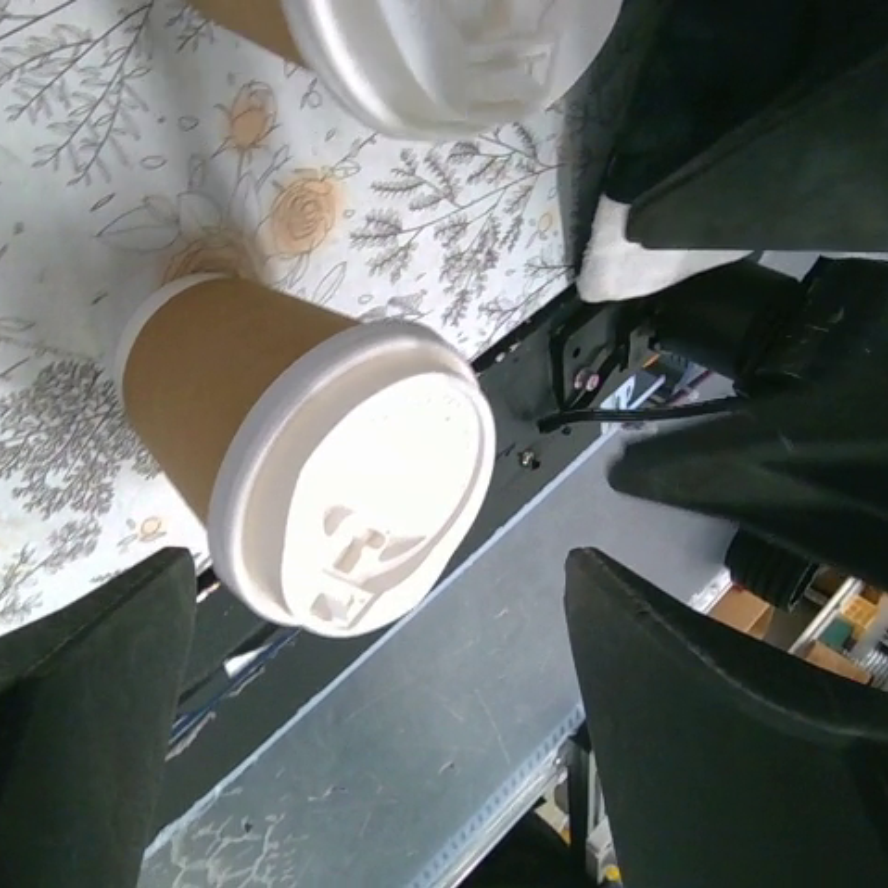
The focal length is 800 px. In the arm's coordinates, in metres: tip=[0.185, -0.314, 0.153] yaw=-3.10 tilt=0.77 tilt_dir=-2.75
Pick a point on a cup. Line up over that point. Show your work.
Cup: pixel (312, 418)
Where the gripper would land: (63, 307)
Error right in the image ≈ 0.018 m
Error up in the image ≈ 0.000 m
Image right, in the arm's axes = (cos(yaw), sin(yaw)) = (cos(-3.10), sin(-3.10)) = (-0.999, -0.042)
Image up, in the arm's axes = (-sin(yaw), cos(yaw)) = (0.042, -0.999)
Move = error right × image right + error up × image up = 0.018 × (-0.999, -0.042) + 0.000 × (0.042, -0.999) = (-0.018, -0.001) m
Goal = tip + move = (0.185, -0.314) + (-0.018, -0.001) = (0.167, -0.315) m
Length of the move = √((-0.018)² + (-0.001)²) = 0.018 m
Lined up before moving (within 0.02 m)? 0.018 < 0.02, so yes
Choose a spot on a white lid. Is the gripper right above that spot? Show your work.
White lid: pixel (442, 69)
Where the gripper would land: (63, 307)
Error right in the image ≈ 0.049 m
Error up in the image ≈ 0.072 m
Image right, in the arm's axes = (cos(yaw), sin(yaw)) = (cos(-3.10), sin(-3.10)) = (-0.999, -0.042)
Image up, in the arm's axes = (-sin(yaw), cos(yaw)) = (0.042, -0.999)
Move = error right × image right + error up × image up = 0.049 × (-0.999, -0.042) + 0.072 × (0.042, -0.999) = (-0.046, -0.074) m
Goal = tip + move = (0.185, -0.314) + (-0.046, -0.074) = (0.139, -0.388) m
Length of the move = √((-0.046)² + (-0.074)²) = 0.087 m
Lined up (within 0.02 m)? 0.087 ≥ 0.02, so no
